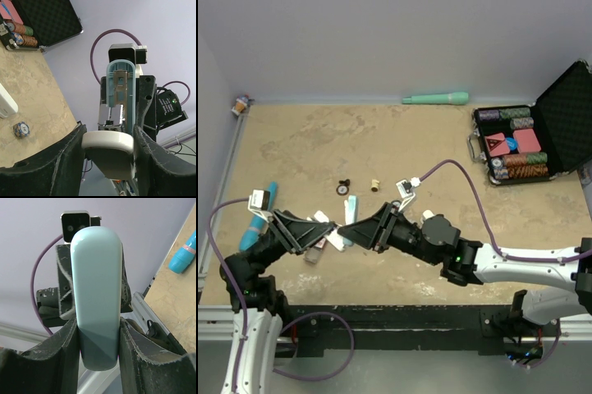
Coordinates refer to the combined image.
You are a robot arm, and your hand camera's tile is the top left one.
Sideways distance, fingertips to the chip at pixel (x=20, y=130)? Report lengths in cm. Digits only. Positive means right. -23.4
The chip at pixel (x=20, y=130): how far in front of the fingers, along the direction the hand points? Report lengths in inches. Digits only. 5.9
